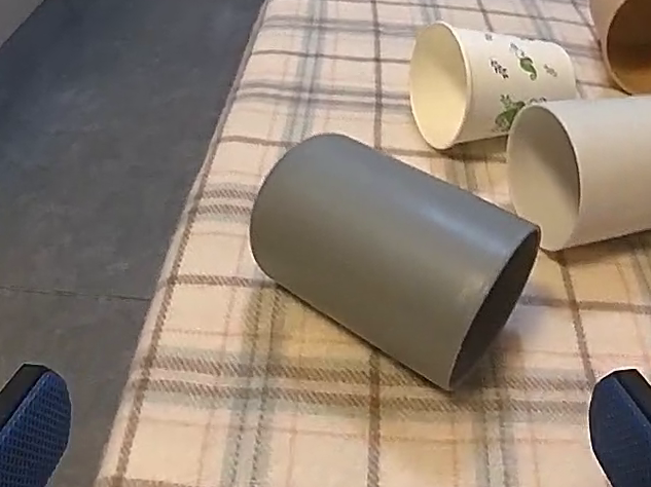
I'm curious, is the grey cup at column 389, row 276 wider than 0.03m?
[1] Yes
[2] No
1

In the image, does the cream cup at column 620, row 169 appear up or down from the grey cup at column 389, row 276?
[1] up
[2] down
1

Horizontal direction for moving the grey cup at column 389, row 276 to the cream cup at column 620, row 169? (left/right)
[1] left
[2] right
2

